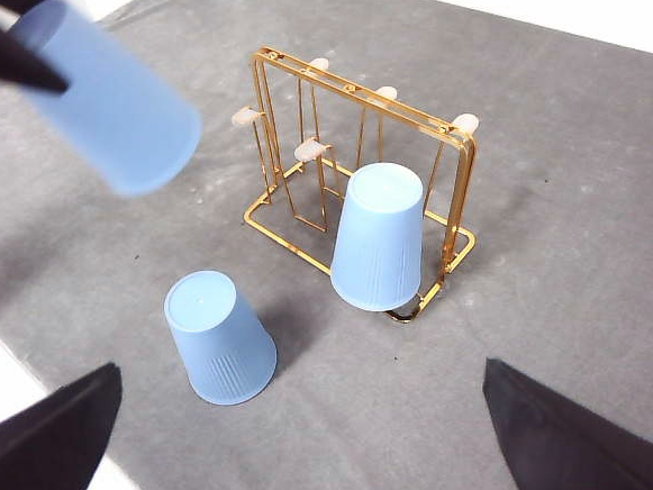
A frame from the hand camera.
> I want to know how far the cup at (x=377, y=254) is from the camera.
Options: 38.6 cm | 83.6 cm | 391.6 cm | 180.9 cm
38.6 cm
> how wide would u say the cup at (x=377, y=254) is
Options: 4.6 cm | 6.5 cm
6.5 cm
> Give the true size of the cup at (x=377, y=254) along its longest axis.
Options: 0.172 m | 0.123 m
0.123 m
